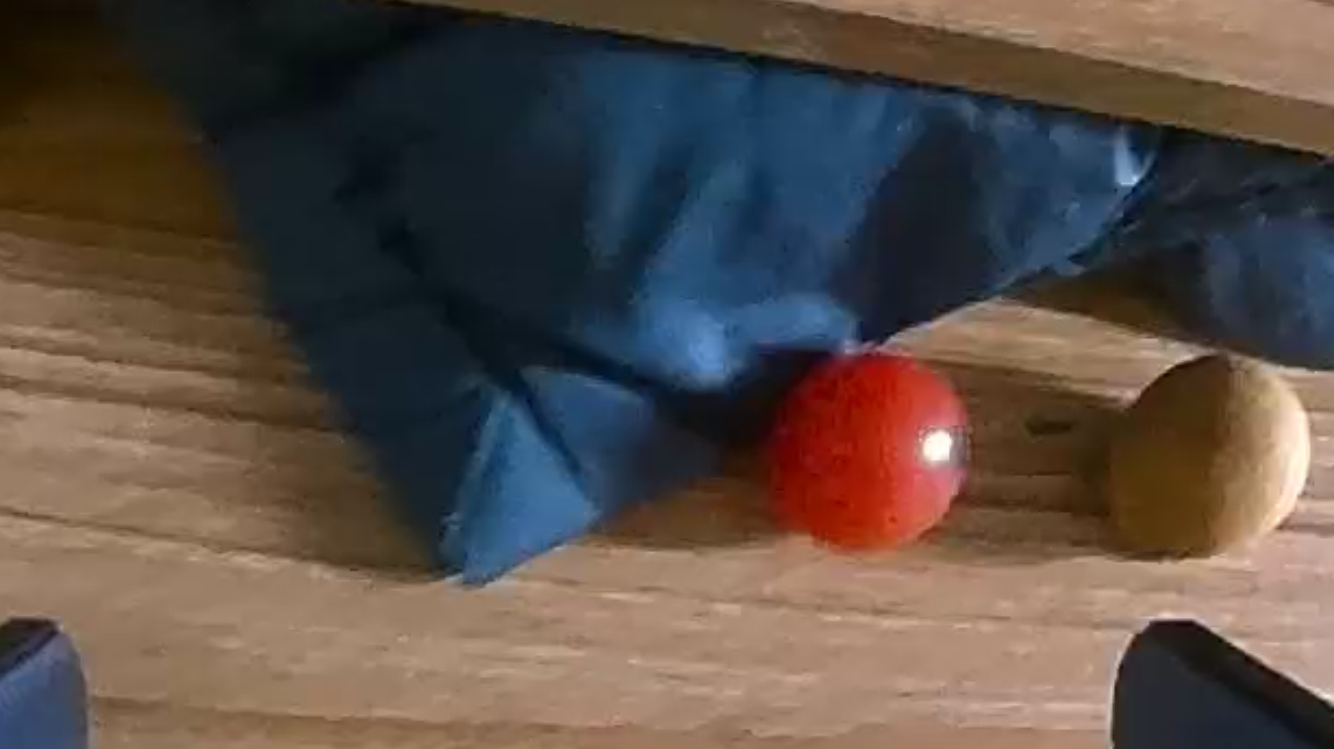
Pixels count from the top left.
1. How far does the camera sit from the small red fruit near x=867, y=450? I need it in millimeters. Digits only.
189
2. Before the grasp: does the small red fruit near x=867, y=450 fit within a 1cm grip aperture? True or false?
False.
